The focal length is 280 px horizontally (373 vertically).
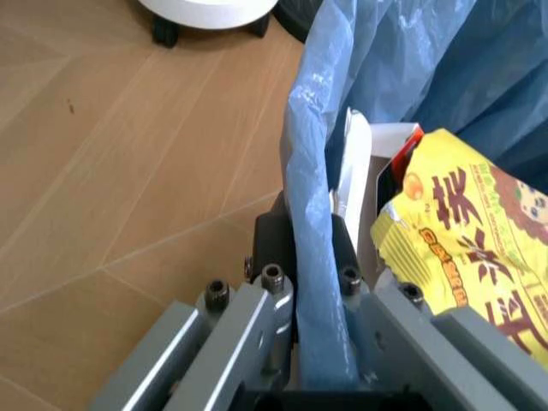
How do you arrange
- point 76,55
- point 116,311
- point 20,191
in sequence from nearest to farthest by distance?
point 116,311 < point 20,191 < point 76,55

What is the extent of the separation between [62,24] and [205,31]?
32.6 cm

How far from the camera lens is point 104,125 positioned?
54.7 cm

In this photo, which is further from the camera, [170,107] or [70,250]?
[170,107]

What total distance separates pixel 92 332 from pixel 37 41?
526 mm

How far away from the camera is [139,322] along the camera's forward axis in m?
0.415

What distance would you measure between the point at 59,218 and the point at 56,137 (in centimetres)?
13.8

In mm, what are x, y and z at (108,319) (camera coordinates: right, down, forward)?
(-244, 126, 411)

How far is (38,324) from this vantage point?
395mm

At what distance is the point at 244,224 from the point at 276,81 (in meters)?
0.303

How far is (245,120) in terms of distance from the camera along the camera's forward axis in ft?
1.981

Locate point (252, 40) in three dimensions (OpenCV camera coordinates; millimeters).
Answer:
(-51, -321, 713)

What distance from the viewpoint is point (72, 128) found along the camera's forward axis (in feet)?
1.751

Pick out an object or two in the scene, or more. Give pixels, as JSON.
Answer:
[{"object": "yellow wrapper", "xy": [466, 241]}]

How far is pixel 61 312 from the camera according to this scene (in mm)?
405

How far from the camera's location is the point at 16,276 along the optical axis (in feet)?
1.366

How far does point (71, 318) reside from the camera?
15.90 inches

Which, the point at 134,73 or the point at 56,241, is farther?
the point at 134,73
